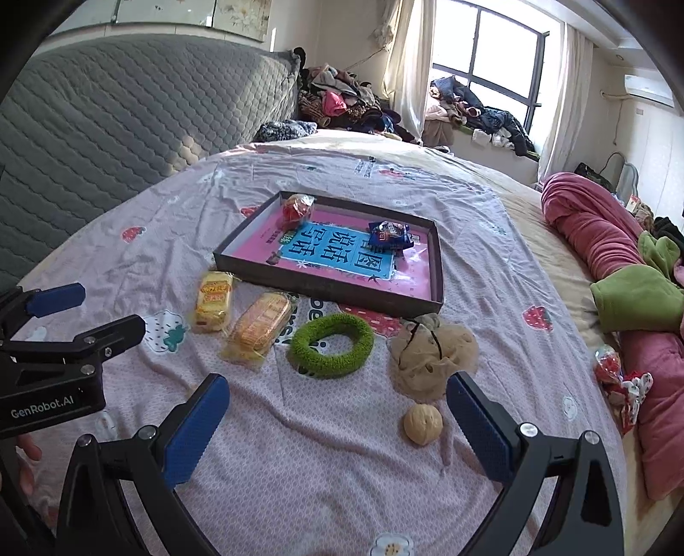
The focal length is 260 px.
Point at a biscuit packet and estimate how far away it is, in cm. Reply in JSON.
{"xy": [262, 323], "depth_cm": 24.9}
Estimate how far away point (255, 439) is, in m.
0.18
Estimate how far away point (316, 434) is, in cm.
18.7
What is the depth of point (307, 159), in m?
0.73
